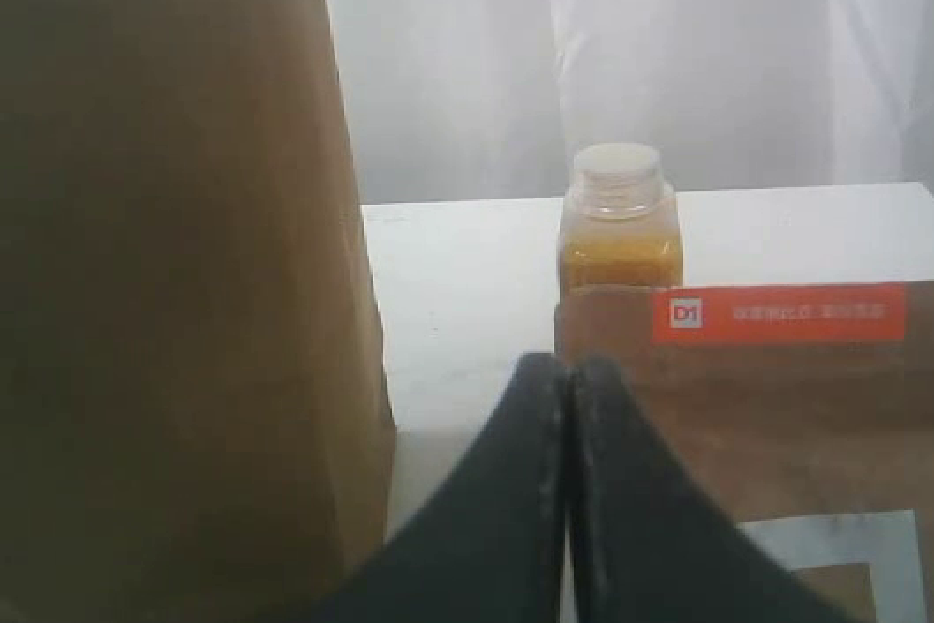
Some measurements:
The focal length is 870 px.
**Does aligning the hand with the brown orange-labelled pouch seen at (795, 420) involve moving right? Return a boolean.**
True

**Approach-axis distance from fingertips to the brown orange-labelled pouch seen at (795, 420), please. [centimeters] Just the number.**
9.1

